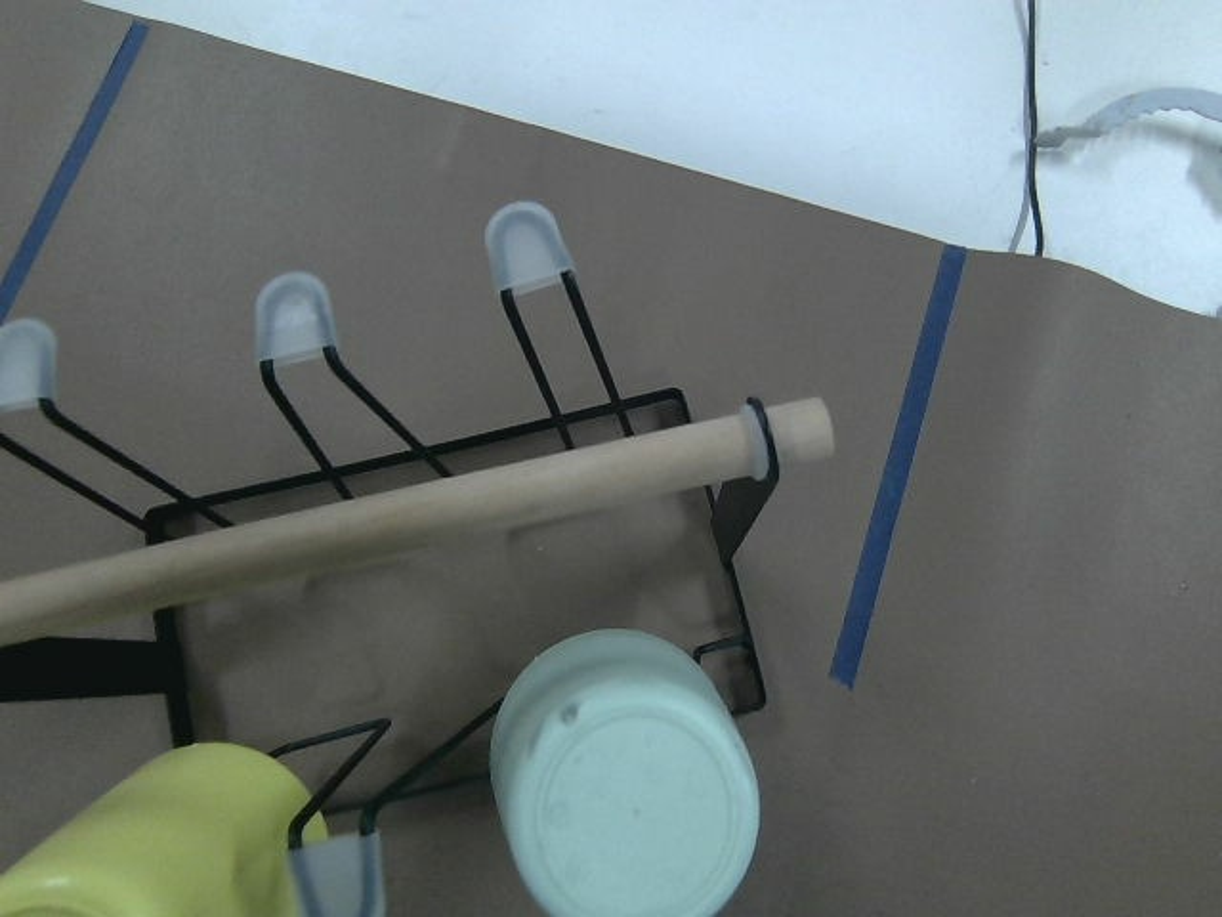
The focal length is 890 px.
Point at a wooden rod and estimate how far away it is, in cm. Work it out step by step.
Pixel: (367, 530)
Edge pixels: (370, 497), (384, 558)
Span in pixels = sqrt((384 - 370)**2 + (558 - 497)**2) = 63 px
Actual span ~ 1.4 cm
Distance from the camera = focal length * actual span / span in pixels = 890 * 1.4 / 63 = 19.8 cm
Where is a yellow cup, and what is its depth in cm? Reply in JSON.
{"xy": [184, 839], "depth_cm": 22.4}
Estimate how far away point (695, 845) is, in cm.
20.1
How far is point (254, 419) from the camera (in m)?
0.39
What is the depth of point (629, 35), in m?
0.52
